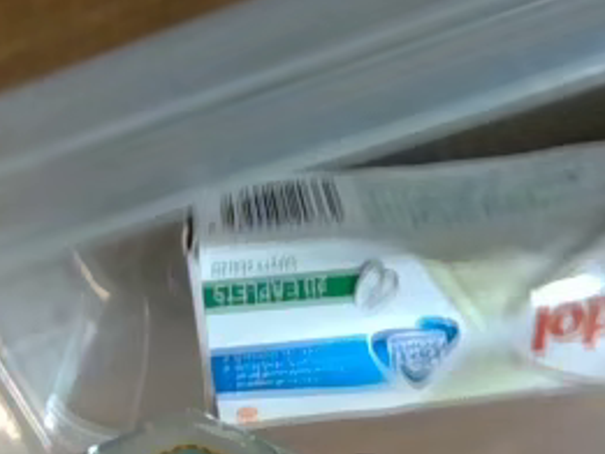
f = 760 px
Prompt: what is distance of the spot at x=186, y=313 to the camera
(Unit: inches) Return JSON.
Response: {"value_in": 7.9}

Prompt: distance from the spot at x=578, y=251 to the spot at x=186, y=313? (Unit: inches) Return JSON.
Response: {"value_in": 3.9}

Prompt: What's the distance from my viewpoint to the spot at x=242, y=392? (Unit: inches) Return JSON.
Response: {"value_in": 6.3}

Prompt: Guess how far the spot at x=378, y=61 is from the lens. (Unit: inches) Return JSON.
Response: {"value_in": 6.9}

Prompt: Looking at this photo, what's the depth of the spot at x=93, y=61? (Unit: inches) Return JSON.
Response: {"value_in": 6.5}

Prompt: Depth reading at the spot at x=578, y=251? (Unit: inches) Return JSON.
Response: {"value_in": 6.1}

